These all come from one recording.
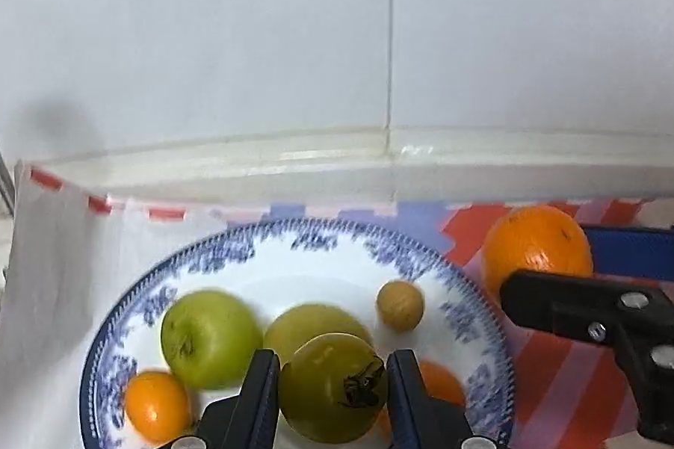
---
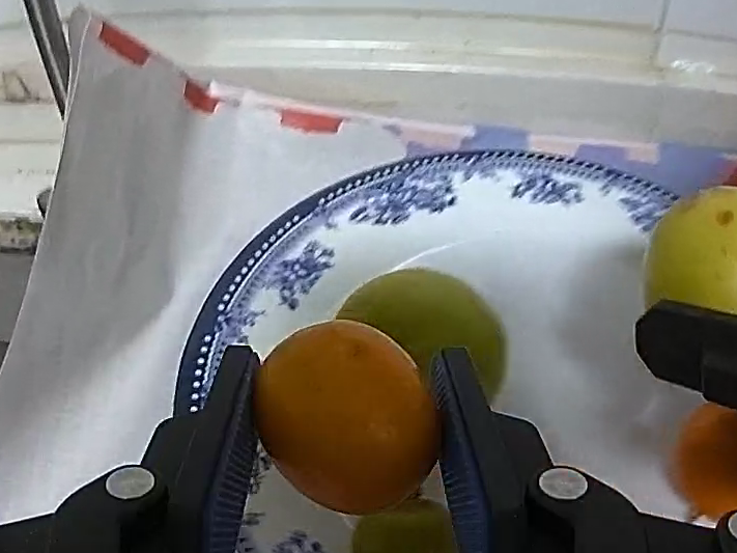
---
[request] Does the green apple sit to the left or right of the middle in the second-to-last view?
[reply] left
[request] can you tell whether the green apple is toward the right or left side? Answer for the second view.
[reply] right
